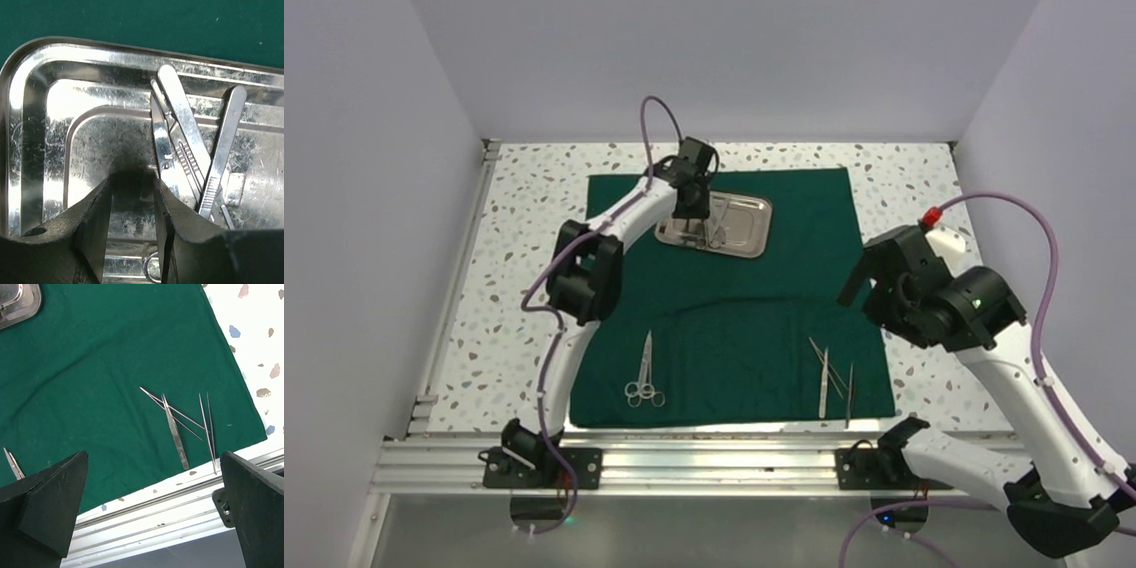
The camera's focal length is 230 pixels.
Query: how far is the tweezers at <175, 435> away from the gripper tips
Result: 231mm
